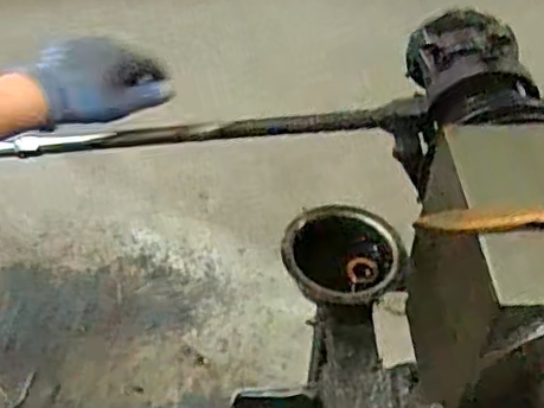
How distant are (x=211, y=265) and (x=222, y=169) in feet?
0.784

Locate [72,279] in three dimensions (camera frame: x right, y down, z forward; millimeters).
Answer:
(-477, 180, 1731)

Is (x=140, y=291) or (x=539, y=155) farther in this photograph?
(x=140, y=291)

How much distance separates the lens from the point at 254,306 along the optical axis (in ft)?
5.516

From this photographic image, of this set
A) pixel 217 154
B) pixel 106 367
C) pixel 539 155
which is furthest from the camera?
pixel 217 154

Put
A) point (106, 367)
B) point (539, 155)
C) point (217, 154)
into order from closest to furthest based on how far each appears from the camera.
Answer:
point (539, 155) < point (106, 367) < point (217, 154)

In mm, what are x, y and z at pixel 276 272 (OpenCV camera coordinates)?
(12, 168, 1750)

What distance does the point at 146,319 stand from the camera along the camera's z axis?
1.662 m

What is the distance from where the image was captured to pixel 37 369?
156.7cm

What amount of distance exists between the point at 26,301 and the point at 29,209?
0.849ft

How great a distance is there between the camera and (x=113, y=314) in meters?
1.668

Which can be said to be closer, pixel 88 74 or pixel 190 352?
pixel 88 74

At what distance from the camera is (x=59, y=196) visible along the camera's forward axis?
1.815 m

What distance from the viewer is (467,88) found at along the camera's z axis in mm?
644

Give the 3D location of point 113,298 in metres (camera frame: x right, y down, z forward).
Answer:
(-0.374, 0.223, 1.699)

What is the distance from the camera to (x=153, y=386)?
152.7cm

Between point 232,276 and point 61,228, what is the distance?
0.463 meters

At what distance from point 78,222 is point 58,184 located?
111 millimetres

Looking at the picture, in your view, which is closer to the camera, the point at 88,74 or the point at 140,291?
the point at 88,74

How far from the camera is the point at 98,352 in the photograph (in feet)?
5.223

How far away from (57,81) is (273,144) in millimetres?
1156

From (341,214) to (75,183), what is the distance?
1151mm

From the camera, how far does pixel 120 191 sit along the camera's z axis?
1.829 metres
